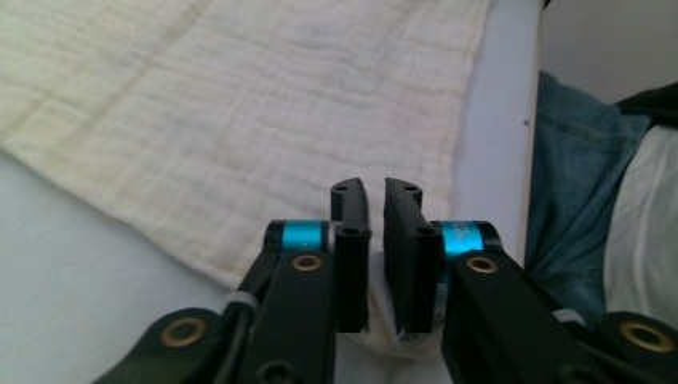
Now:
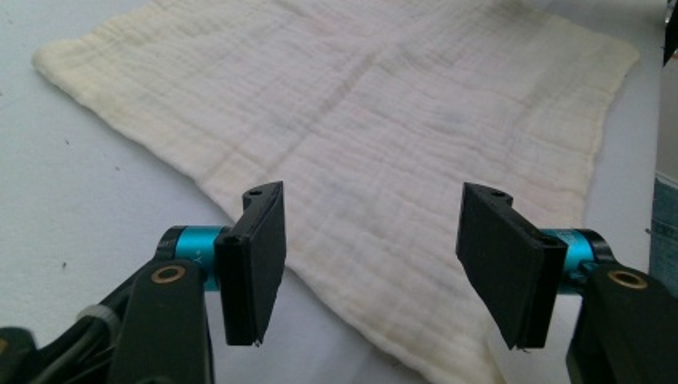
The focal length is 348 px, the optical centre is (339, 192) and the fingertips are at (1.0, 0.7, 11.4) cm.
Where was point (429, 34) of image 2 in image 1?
out of view
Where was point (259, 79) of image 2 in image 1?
[84, 12]
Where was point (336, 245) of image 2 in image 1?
[181, 186]
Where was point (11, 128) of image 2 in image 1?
out of view
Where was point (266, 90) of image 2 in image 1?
[93, 24]
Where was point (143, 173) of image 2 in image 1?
out of view
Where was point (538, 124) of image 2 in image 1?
[415, 29]
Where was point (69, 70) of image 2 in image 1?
out of view
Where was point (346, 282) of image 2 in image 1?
[192, 224]
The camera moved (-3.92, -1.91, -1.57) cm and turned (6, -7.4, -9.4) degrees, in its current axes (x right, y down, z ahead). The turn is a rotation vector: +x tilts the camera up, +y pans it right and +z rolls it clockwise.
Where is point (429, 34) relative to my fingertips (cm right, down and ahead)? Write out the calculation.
In image 1: out of view, so can't triangulate
Depth by eye ≈ 25.4 cm
Right of the camera = (x − centre x) × depth / focal length = (429 − 339) × 25.4 / 348 = 6.6 cm
Down from the camera = (y − centre y) × depth / focal length = (34 − 192) × 25.4 / 348 = -11.5 cm
Offset = (right, down, depth) − fingertips = (6.6, -11.5, 25.4) − (1.0, 0.7, 11.4) = (5.6, -12.2, 14.0) cm
Would closing now pinch that exact spot? no
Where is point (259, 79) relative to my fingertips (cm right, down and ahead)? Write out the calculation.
In image 1: (84, 12)
Lens distortion: small
Corrected for the turn = (84, 12) rotated by (-6, 7.4, 9.4) degrees = (183, 36)
Parallax in x = 183 − 259 = -76 px
Pixels from centre = 183 − 339 = -156 px
Depth = (focal length × move right − pixels from centre × move ahead) / parallax = (348 × (-3.92) − (-156) × (-1.57)) / (-76) = (-1364.16 − 244.92) / (-76) = -1609.08 / (-76) = 21.2 cm
Right of the camera = (x − centre x) × depth / focal length = (259 − 339) × 21.2 / 348 = -4.9 cm
Down from the camera = (y − centre y) × depth / focal length = (79 − 192) × 21.2 / 348 = -6.9 cm
Offset = (right, down, depth) − fingertips = (-4.9, -6.9, 21.2) − (1.0, 0.7, 11.4) = (-5.9, -7.6, 9.8) cm
Would closing now pinch that exact spot? no
